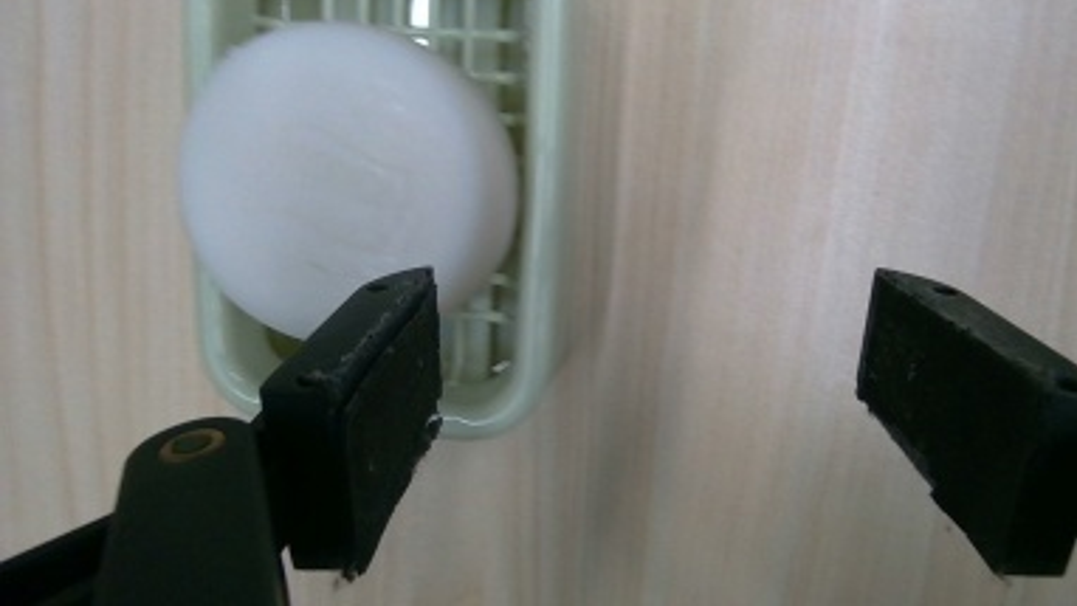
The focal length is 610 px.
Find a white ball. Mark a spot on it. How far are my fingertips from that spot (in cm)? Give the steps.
Where the fingertips would meet: pixel (650, 308), depth ≈ 11.4 cm
White ball: pixel (351, 184), depth ≈ 11.6 cm
Ahead = object depth − fingertip depth = 11.6 − 11.4 = 0.2 cm
Right of the fingertips ≈ -5.6 cm
Down from the fingertips ≈ -2.3 cm
Distance = √(ahead² + right² + down²) = √(0.2² + (-5.6)² + (-2.3)²) = 6.1 cm
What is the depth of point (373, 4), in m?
0.145
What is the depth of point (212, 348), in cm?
14.6
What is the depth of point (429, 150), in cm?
11.6
